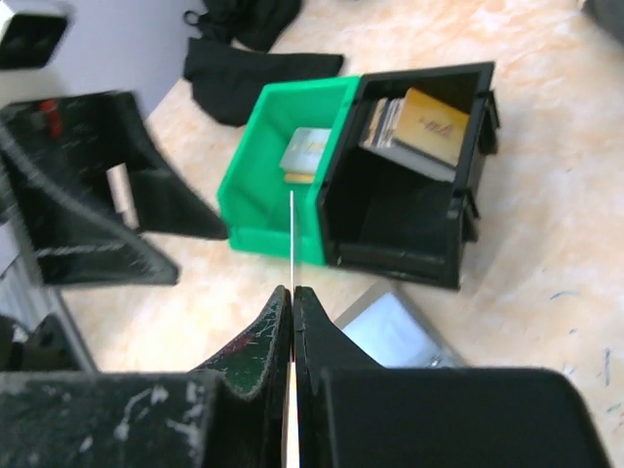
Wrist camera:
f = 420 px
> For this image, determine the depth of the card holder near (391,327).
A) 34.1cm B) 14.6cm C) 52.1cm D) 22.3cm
A)
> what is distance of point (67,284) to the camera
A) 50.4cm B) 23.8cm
B)
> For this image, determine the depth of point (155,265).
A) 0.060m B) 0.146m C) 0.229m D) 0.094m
C)
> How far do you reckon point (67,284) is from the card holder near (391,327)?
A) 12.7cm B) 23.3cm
B)
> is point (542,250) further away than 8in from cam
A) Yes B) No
A)
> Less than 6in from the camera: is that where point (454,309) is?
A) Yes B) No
B)
